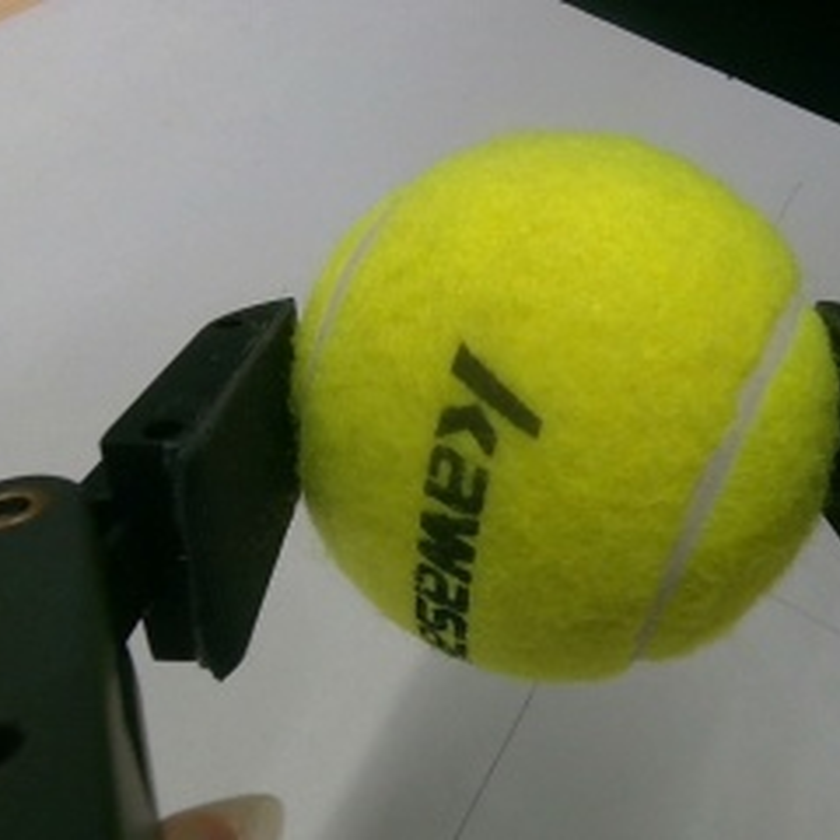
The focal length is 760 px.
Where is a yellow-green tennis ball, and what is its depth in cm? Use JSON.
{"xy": [568, 383], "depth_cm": 7.6}
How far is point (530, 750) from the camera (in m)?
0.173
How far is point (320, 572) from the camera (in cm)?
18.9
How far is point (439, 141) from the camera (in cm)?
29.9
